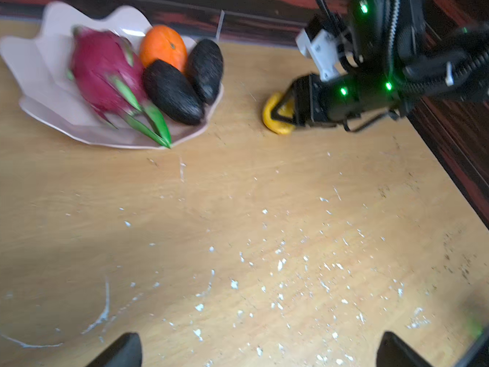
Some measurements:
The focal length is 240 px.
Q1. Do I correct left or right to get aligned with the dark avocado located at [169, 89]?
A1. It's left for the dark avocado located at [169, 89].

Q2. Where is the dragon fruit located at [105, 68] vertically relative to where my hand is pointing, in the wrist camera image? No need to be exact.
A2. Shift 93 millimetres up to line up.

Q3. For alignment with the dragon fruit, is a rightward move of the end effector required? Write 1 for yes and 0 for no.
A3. 0

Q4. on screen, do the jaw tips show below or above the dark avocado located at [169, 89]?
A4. In the image, the jaw tips are below the dark avocado located at [169, 89].

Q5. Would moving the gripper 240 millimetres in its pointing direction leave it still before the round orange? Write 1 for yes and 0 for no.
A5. 1

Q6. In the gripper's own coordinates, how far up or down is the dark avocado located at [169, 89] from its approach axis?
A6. The up/down move of the end effector in its own frame that lines it up with the dark avocado located at [169, 89] is 72 millimetres up.

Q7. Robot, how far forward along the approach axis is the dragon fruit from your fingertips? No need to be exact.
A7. Something like 254 millimetres.

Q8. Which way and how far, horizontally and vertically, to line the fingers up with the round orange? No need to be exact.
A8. Move the gripper 117 millimetres left and 118 millimetres up.

